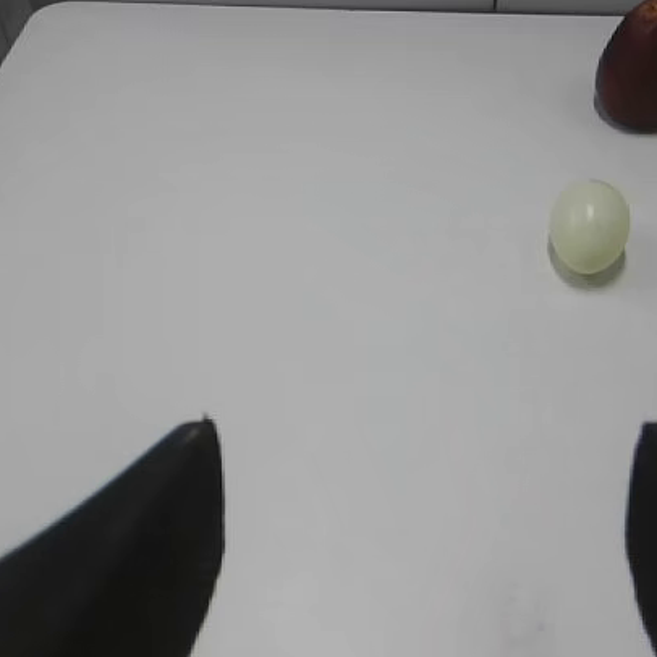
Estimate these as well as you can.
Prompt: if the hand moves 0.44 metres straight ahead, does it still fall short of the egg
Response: No.

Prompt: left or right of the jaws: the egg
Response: Confirmed: right.

